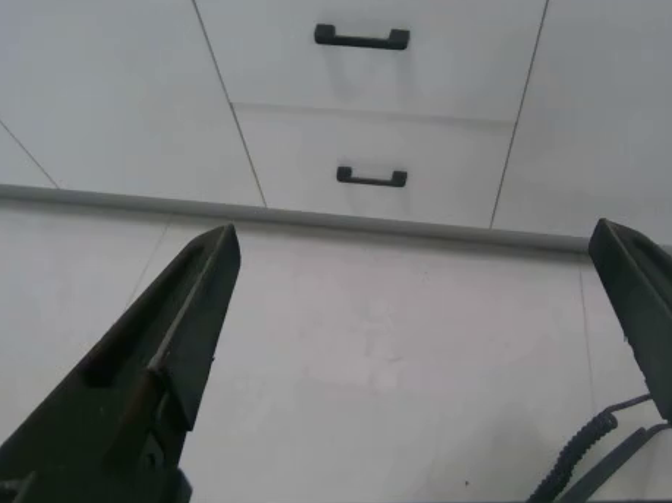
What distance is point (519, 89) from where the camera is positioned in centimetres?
53.5

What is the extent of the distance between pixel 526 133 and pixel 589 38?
13.4 cm

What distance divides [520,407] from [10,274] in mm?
899

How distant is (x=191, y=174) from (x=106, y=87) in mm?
171

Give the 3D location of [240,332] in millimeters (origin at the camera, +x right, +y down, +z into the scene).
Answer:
(-155, 133, 798)

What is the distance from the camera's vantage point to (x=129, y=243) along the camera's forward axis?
3.017 feet

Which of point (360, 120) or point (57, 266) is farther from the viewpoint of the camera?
point (57, 266)

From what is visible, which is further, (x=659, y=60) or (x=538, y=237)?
(x=538, y=237)

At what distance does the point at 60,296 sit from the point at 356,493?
0.604 m

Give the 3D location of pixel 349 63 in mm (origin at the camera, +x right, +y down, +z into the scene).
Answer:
(16, -218, 557)

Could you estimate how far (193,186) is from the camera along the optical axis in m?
0.810

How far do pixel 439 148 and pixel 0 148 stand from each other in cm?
72.0

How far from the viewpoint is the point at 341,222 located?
85.2cm

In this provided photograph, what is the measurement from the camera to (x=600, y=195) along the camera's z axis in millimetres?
637

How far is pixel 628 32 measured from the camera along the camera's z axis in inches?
17.93

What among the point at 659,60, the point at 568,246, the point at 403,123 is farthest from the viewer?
the point at 568,246

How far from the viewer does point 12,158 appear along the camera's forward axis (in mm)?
856

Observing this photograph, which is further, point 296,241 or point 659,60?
point 296,241

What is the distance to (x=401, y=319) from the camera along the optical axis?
0.783 metres

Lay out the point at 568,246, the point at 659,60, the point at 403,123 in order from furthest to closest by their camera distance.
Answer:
the point at 568,246, the point at 403,123, the point at 659,60

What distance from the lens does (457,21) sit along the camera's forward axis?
1.600 ft

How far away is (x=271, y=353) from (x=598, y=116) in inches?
22.58

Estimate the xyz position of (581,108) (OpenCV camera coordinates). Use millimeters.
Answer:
(288, -168, 536)
